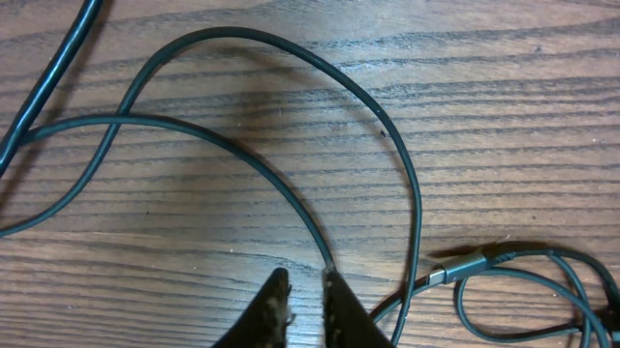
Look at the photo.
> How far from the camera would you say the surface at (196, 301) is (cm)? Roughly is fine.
15 cm
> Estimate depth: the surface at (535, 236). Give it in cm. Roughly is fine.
16 cm
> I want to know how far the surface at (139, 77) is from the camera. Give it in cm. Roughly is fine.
12 cm
